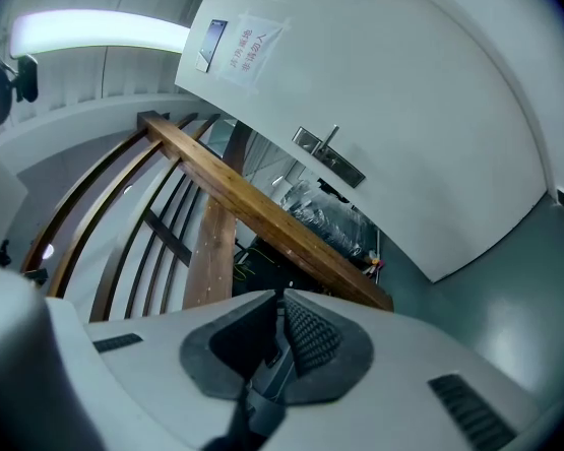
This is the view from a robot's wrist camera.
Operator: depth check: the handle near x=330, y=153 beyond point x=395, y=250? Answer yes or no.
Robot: no
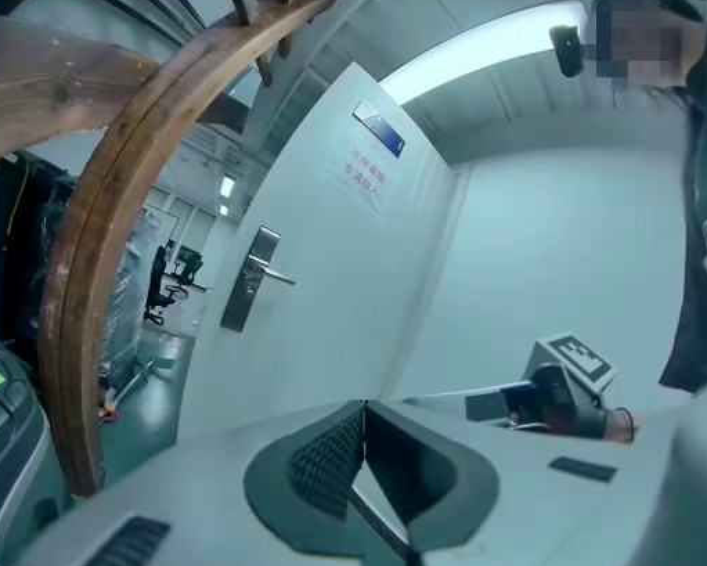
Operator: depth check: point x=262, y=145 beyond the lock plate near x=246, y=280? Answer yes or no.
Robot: yes
